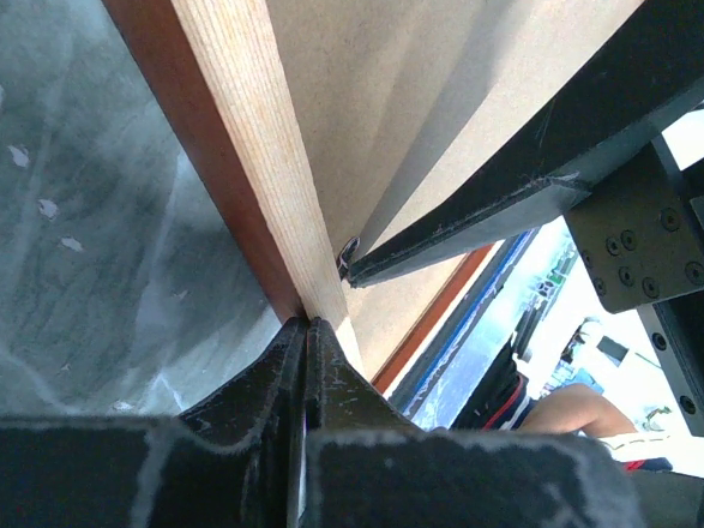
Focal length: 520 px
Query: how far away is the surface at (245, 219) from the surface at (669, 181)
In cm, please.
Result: roughly 11 cm
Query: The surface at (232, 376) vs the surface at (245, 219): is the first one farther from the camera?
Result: yes
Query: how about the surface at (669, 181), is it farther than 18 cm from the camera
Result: no
